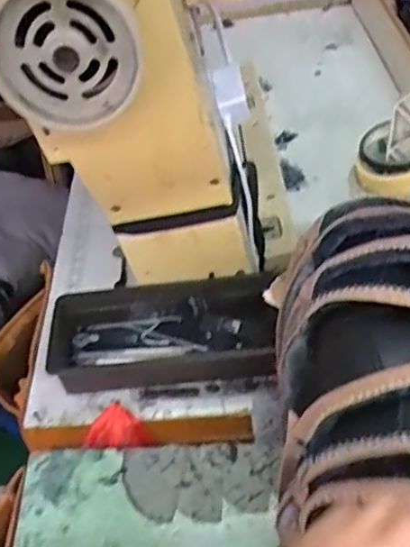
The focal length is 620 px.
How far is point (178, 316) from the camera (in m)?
0.667
